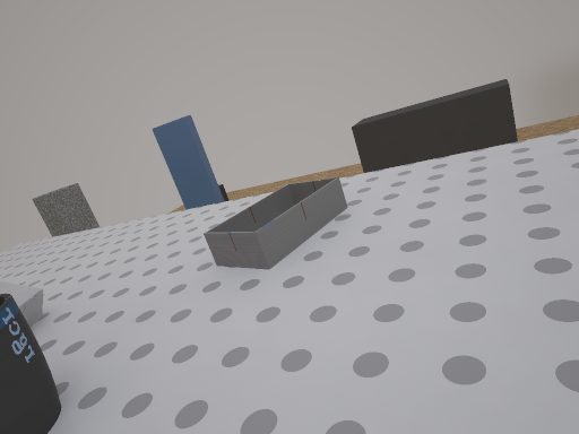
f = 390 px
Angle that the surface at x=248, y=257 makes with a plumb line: 0 deg
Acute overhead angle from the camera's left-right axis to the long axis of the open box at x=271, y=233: 50 deg
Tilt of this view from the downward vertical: 74 deg
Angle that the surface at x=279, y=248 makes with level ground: 90 deg
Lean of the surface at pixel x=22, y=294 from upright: 59 deg
